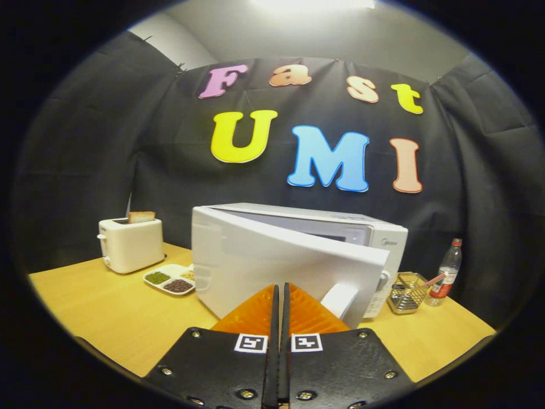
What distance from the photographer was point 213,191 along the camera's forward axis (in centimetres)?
77.3

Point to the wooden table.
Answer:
(103, 318)

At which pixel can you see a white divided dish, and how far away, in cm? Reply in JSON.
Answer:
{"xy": [169, 279], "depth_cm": 40.0}

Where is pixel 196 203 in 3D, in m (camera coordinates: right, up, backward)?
(-0.340, 0.010, -0.780)

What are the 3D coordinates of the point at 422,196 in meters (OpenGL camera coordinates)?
(0.642, 0.050, -0.614)

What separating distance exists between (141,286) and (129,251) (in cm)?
12.7

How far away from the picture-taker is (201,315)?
27.9cm

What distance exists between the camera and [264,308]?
0.339 feet

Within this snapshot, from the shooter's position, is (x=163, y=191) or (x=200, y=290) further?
(x=163, y=191)

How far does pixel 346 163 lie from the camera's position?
0.688 m

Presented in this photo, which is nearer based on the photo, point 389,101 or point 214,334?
point 214,334

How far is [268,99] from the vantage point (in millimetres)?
776

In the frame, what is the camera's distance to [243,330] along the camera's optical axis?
77 millimetres

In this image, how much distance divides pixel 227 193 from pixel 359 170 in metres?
0.552

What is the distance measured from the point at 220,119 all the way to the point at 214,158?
0.243 meters

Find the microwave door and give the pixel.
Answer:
[285, 267]

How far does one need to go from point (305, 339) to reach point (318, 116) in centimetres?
86.1

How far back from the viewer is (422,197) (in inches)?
24.15

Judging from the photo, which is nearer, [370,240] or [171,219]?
[370,240]

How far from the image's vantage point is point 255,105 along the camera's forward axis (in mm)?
783
